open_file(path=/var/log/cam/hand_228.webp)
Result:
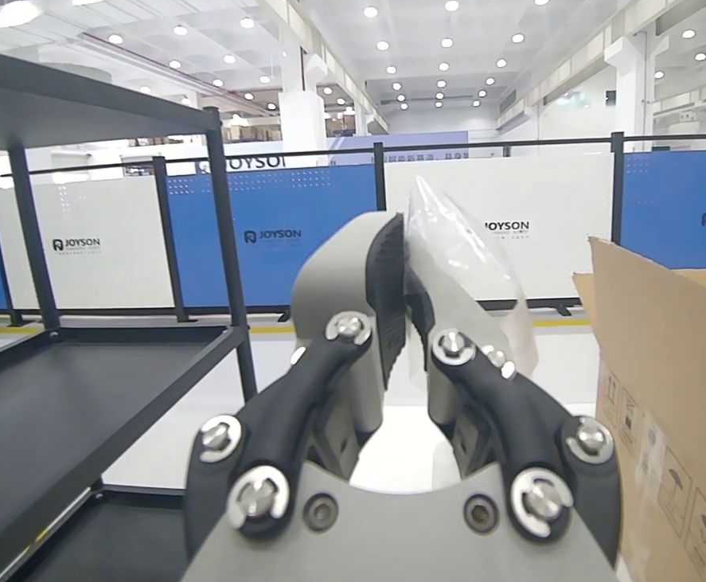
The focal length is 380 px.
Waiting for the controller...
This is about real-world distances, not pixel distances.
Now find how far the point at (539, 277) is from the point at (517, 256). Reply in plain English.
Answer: 0.20 metres
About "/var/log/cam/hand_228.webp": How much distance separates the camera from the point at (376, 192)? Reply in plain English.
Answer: The point at (376, 192) sits about 2.35 metres away.
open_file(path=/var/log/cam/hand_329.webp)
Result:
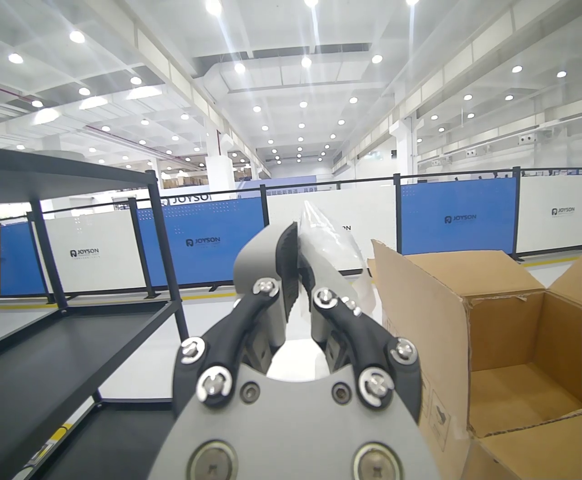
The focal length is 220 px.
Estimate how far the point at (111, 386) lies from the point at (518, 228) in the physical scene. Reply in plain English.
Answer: That's roughly 4.02 metres.
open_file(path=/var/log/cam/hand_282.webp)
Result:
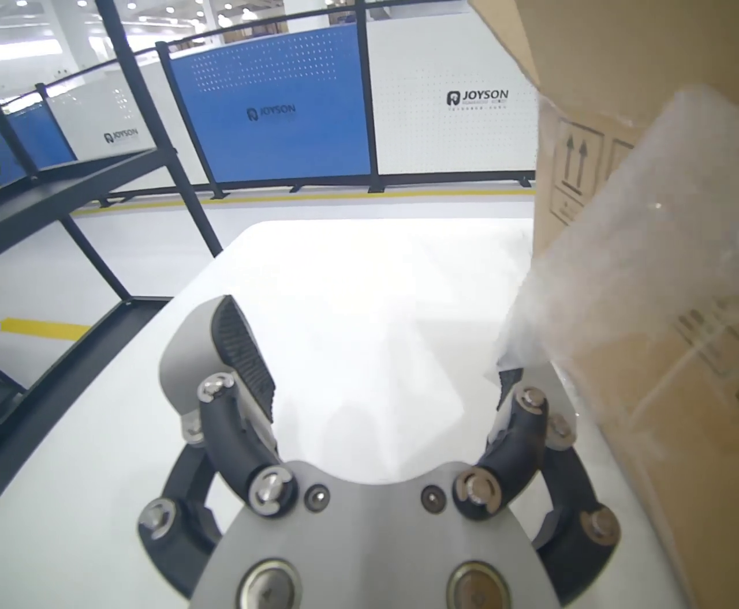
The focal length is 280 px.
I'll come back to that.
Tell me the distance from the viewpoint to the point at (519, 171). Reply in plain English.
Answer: Around 2.02 metres.
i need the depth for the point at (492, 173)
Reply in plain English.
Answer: Close to 2.06 metres.
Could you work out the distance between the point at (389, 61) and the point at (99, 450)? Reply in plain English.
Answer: Approximately 2.26 metres.
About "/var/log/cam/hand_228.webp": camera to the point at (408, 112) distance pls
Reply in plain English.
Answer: The depth is 7.34 metres.
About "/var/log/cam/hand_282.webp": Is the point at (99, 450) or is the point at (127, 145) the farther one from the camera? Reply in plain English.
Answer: That's the point at (127, 145).
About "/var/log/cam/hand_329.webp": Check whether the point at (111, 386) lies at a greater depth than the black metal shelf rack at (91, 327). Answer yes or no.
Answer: yes
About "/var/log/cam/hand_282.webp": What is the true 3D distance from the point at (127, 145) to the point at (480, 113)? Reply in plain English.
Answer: Looks like 2.89 metres.
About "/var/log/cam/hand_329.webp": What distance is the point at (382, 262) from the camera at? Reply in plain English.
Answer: The depth is 0.34 metres.
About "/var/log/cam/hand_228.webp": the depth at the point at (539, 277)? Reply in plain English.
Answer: It's about 2.32 metres away.
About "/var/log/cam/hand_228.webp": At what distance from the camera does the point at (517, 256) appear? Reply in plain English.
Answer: Approximately 2.31 metres.
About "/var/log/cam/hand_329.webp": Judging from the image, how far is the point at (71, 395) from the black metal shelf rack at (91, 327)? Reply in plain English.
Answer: It's about 0.28 metres.
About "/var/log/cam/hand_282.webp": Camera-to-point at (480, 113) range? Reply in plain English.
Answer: The camera is 1.81 metres from the point at (480, 113).
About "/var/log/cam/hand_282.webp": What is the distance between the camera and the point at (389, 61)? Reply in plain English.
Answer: It's roughly 1.69 metres from the lens.
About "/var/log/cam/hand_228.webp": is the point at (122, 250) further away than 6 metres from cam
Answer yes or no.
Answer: no
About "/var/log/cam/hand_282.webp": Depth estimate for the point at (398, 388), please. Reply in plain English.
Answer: Approximately 0.20 metres.
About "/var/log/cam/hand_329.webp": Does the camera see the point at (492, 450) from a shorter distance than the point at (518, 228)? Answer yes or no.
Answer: yes
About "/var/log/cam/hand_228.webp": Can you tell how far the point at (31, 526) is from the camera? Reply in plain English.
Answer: Maybe 0.32 metres.
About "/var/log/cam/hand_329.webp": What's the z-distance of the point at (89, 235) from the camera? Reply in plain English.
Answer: Estimated at 2.38 metres.
